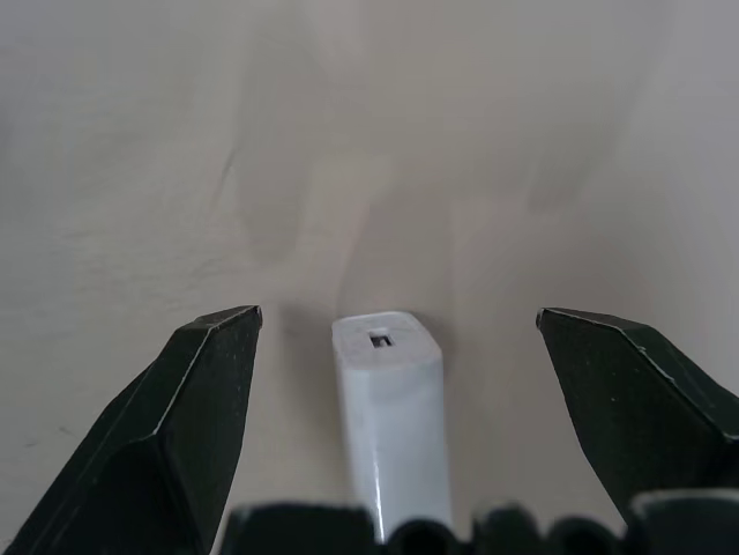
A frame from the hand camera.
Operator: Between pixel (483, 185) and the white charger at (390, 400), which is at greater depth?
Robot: pixel (483, 185)
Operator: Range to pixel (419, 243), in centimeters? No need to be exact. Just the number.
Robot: 12
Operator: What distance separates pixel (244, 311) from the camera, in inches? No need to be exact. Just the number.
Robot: 4
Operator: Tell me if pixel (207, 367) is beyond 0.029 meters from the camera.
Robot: yes
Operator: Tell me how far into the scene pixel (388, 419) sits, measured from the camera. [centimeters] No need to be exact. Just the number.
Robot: 9
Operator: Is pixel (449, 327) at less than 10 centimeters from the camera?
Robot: no
